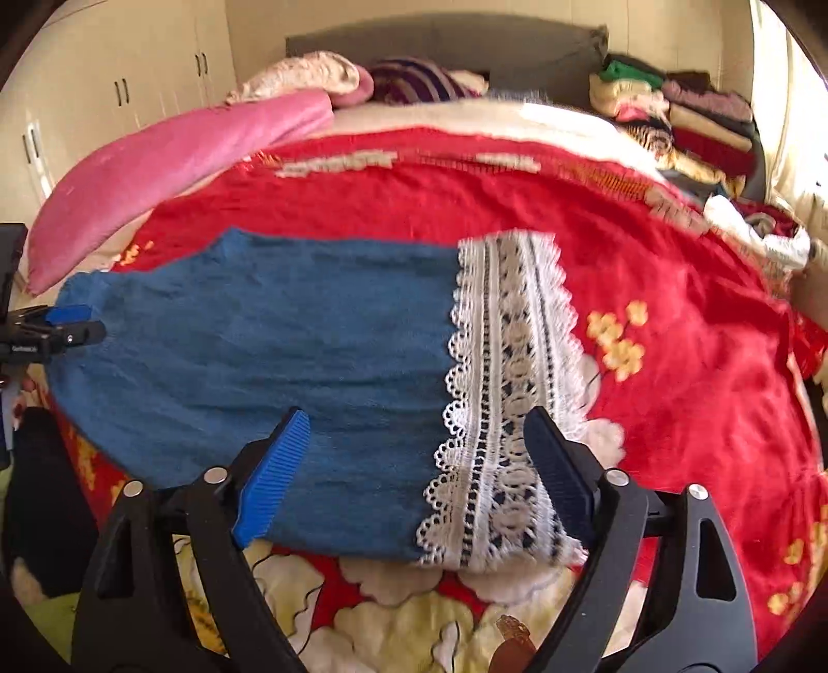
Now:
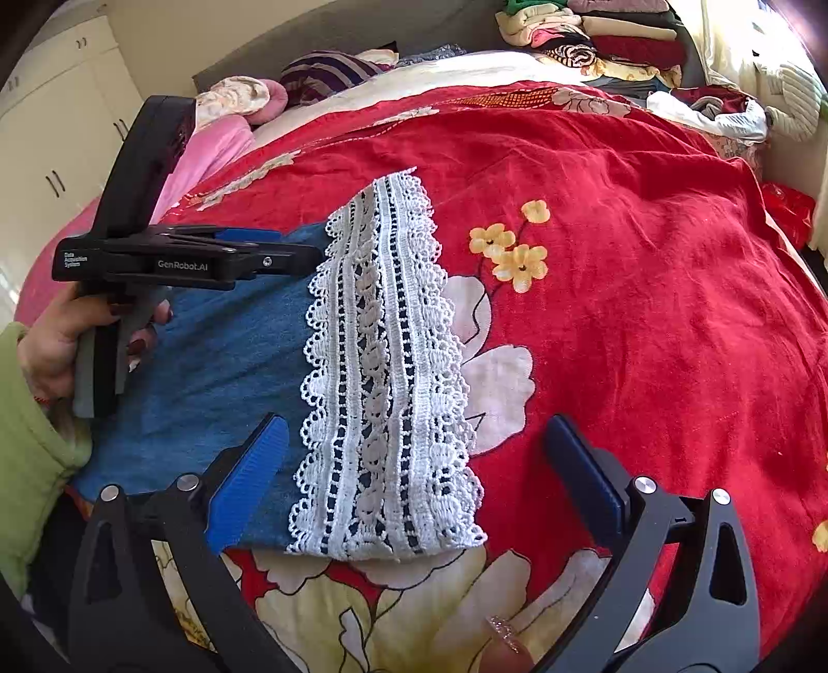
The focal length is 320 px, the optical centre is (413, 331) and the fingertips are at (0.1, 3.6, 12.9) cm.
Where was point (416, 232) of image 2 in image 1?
[561, 305]
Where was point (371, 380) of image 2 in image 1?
[512, 424]
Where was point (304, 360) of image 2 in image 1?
[444, 388]
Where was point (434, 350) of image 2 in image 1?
[569, 413]
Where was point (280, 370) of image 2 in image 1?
[415, 390]
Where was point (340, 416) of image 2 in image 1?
[478, 449]
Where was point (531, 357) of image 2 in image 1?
[622, 433]
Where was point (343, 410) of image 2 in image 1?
[482, 445]
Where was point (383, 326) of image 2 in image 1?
[533, 382]
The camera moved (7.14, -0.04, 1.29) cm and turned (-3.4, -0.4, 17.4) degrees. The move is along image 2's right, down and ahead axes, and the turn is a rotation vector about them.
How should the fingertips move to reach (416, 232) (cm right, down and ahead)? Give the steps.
In image 1: (561, 305)
Lens distortion: too large to triangulate
Estimated depth: about 14.9 cm
Right of the camera = (x - centre x) * depth / focal length = (416 - 413) * 14.9 / 320 = 0.1 cm
Down from the camera = (y - centre y) * depth / focal length = (232 - 331) * 14.9 / 320 = -4.6 cm
From the fingertips = (right, down, depth) - fingertips = (0.1, -4.6, 14.9) - (0.1, 3.6, 12.9) = (0.0, -8.2, 2.0) cm
Between the fingers? no
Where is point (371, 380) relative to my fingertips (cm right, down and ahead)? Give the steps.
In image 1: (512, 424)
Lens distortion: small
Corrected for the turn = (512, 424) rotated by (3.4, 0.4, -17.4) degrees = (533, 371)
Shift in x = 533 - 371 = 162 px
Pixels from centre = 533 - 413 = 120 px
Depth = (focal length * move right - pixels from centre * move ahead) / shift = (320 * 7.14 - 120 * 1.29) / 162 = (2284.8 - 154.8) / 162 = 2130 / 162 = 13.1 cm
Right of the camera = (x - centre x) * depth / focal length = (371 - 413) * 13.1 / 320 = -1.7 cm
Down from the camera = (y - centre y) * depth / focal length = (380 - 331) * 13.1 / 320 = 2.0 cm
From the fingertips = (right, down, depth) - fingertips = (-1.7, 2.0, 13.1) - (0.1, 3.6, 12.9) = (-1.8, -1.6, 0.2) cm
Between the fingers? maybe
